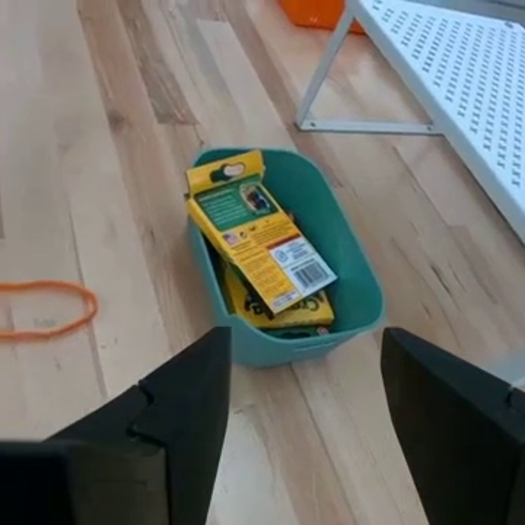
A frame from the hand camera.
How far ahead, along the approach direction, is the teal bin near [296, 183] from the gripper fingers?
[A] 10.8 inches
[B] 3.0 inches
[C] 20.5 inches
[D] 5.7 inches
A
